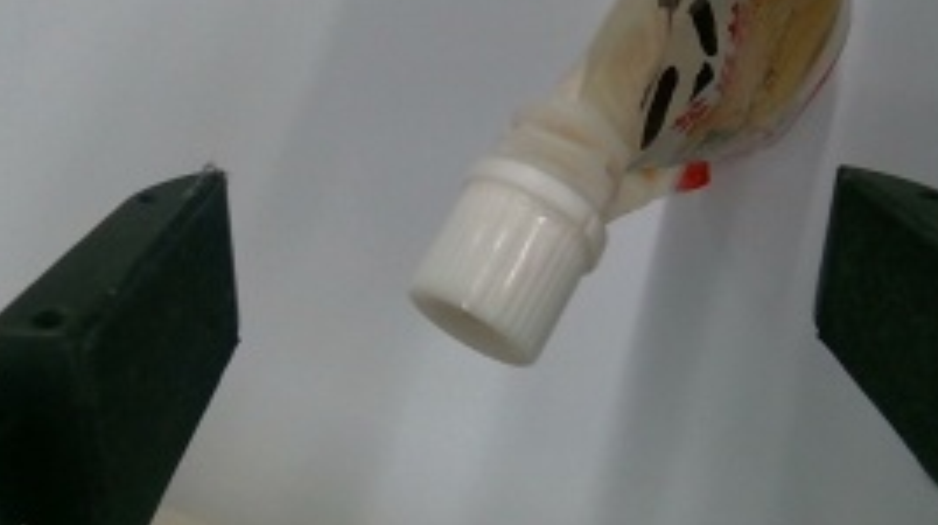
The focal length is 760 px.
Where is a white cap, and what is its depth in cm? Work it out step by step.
Pixel: (519, 246)
Edge pixels: (466, 340), (554, 181)
Apparent span = √((554 − 466)² + (340 − 181)²) = 182 px
Real span ≈ 2.0 cm
Distance = focal length × real span / apparent span = 760 × 2.0 / 182 = 8.4 cm
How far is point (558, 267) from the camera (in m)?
0.085
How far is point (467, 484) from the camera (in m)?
0.211
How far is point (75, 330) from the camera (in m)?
0.065
